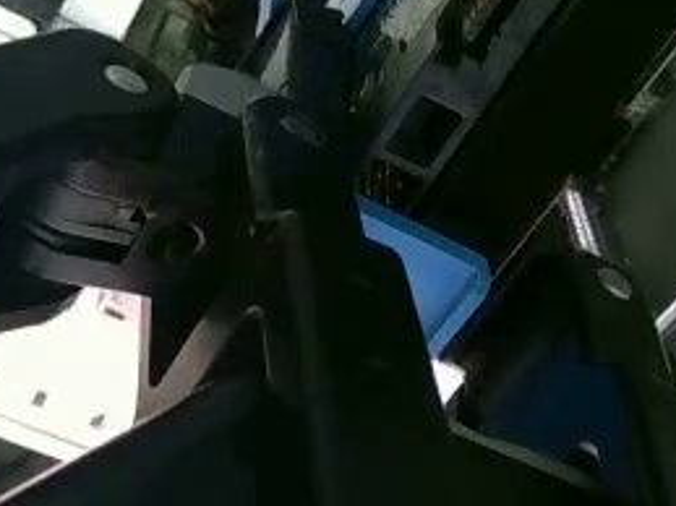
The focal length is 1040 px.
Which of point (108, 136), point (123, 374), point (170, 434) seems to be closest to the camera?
point (170, 434)

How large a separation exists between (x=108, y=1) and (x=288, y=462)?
0.298 metres

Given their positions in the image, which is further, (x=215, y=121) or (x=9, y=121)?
(x=215, y=121)

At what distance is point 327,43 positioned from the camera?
0.461 feet

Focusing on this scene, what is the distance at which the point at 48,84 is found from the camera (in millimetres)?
100

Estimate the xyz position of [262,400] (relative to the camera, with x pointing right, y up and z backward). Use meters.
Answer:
(-0.006, -0.012, -0.084)

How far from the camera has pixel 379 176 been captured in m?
0.125

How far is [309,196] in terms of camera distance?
10.1 centimetres

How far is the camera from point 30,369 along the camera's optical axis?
0.670 metres

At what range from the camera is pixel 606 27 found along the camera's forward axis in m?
0.115

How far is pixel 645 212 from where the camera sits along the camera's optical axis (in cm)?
47.3

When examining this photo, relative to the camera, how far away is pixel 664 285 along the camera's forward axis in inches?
16.57

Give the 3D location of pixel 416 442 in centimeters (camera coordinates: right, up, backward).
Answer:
(0.6, -1.4, -7.8)

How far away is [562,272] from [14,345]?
0.587m

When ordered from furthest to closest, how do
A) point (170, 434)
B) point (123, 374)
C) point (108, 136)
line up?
point (123, 374) > point (108, 136) > point (170, 434)

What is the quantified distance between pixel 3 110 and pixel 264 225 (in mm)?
26

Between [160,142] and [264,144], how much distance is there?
0.011 meters

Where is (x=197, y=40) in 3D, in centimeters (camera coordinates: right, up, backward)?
(-5.9, 8.9, -42.9)

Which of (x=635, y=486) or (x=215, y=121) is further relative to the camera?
(x=215, y=121)

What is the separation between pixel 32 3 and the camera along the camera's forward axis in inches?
13.35

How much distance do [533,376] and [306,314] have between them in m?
0.045
